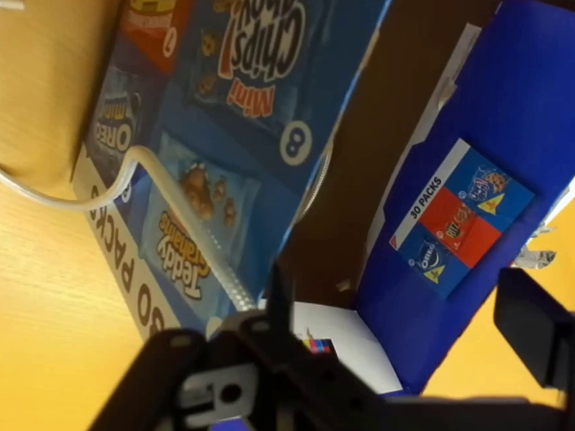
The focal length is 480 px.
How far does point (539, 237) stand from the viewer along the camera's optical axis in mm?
816

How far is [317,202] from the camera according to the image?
38.1 cm

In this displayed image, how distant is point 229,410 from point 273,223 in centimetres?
6.5

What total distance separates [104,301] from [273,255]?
0.32 metres

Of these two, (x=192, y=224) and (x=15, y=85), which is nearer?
(x=192, y=224)

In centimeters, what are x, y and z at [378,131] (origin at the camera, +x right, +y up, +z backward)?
(6.0, 5.6, -31.6)

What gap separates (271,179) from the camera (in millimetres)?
164

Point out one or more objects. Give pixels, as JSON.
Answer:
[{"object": "whitish rope", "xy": [182, 216]}]

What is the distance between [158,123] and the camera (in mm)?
238

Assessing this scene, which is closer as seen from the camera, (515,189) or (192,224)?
(192,224)

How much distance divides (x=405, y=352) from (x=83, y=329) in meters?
0.29

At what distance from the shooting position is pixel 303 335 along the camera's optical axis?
0.916 ft

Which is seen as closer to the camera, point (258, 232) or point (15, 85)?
point (258, 232)

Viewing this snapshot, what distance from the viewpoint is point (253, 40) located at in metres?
0.18

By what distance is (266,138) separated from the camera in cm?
16.7

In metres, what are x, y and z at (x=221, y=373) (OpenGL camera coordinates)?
(-0.015, -0.037, -0.112)

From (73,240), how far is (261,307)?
10.53 inches

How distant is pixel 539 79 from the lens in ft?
0.78
